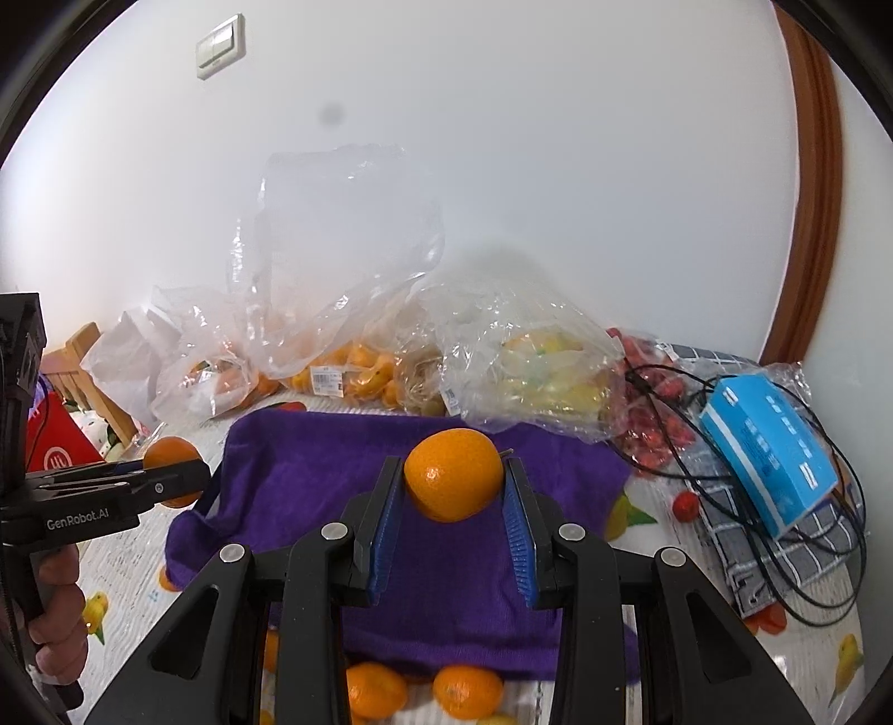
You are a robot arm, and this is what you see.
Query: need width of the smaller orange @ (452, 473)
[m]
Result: About 0.032 m
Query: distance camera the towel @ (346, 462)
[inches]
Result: About 12.6 in
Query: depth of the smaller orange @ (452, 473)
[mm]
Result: About 103 mm
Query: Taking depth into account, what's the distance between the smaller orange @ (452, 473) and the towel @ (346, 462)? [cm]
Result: About 24.6 cm
